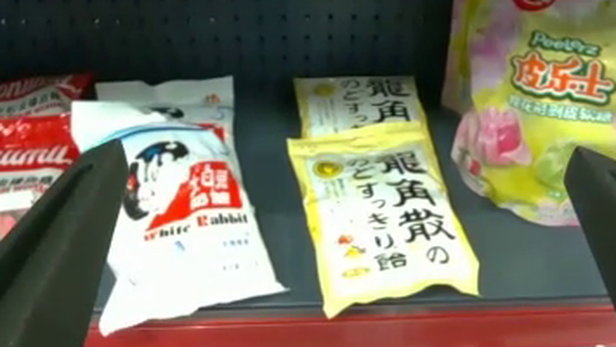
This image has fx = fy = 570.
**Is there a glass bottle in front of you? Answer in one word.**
No

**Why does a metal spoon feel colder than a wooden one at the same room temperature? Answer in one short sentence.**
Metal conducts heat away from your skin faster than wood does.

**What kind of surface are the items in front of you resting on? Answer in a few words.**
A dark store-style shelf

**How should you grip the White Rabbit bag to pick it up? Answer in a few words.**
Gently, without tearing the packaging

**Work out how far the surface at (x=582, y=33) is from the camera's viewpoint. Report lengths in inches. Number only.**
16.2

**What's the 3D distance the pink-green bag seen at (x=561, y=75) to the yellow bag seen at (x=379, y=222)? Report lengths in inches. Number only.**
6.8

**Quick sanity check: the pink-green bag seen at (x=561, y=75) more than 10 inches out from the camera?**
yes

